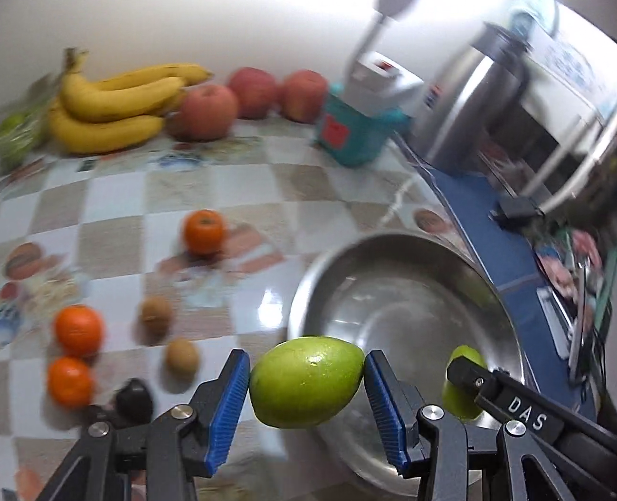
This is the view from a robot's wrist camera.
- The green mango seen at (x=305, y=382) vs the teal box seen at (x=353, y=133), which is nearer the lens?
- The green mango, by the look of it.
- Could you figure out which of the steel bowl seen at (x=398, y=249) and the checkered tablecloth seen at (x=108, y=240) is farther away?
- Probably the steel bowl.
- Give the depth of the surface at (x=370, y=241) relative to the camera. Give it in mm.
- The depth is 244 mm.
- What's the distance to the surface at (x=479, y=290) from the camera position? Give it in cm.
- The camera is 25.9 cm from the surface at (x=479, y=290).
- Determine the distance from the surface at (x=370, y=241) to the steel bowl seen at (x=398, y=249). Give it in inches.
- Looks like 1.4 in.
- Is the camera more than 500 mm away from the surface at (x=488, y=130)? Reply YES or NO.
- NO
